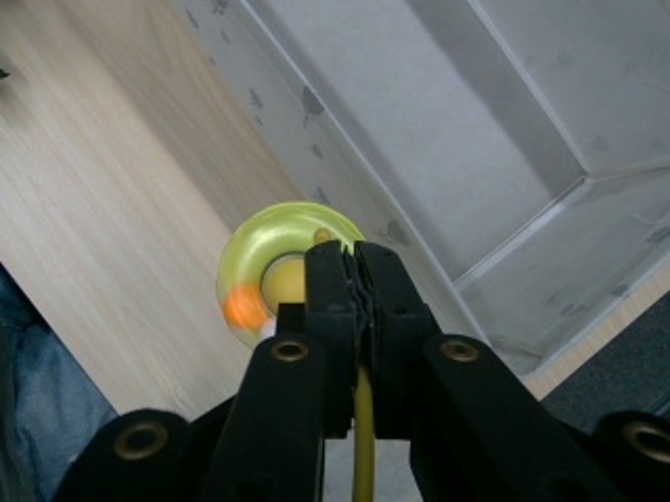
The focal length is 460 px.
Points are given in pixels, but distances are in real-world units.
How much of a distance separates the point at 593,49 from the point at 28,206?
544 millimetres

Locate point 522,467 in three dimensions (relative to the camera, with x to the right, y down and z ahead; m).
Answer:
(0.021, 0.024, 0.051)

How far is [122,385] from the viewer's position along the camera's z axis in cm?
42.6

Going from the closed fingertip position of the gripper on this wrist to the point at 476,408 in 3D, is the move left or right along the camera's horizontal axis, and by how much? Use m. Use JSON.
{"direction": "right", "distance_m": 0.016}

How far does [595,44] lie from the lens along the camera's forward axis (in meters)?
0.419

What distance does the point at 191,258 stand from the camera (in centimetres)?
44.0

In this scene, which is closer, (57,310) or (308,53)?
(57,310)

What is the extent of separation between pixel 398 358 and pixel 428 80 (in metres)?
0.455

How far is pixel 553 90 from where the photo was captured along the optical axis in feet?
1.599

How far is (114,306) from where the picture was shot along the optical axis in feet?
1.399

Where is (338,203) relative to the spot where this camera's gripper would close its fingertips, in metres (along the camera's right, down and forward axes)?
(0.000, -0.042, 0.237)

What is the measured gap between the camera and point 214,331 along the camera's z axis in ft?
1.452

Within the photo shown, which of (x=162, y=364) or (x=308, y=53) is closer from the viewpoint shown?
(x=162, y=364)

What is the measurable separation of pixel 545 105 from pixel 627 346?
994 millimetres

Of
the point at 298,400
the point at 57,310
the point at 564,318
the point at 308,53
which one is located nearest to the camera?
the point at 298,400

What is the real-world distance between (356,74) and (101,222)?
0.969 ft

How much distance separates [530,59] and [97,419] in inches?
22.59

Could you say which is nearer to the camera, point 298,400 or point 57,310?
point 298,400

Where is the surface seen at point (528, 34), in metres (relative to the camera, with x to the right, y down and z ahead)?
(0.195, -0.219, 0.469)

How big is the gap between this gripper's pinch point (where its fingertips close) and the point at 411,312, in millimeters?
33

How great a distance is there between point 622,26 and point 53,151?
1.702 feet

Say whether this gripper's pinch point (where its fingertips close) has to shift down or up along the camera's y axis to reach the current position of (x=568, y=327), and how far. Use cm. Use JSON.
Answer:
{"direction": "down", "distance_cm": 4.3}

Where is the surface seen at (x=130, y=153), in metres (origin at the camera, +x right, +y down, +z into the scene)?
(-0.200, -0.095, 0.433)

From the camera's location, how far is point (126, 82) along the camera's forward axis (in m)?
0.434

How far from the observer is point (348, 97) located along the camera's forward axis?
467mm

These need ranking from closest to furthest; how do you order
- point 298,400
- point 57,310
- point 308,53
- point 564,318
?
1. point 298,400
2. point 564,318
3. point 57,310
4. point 308,53

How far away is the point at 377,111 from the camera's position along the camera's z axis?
0.472 meters
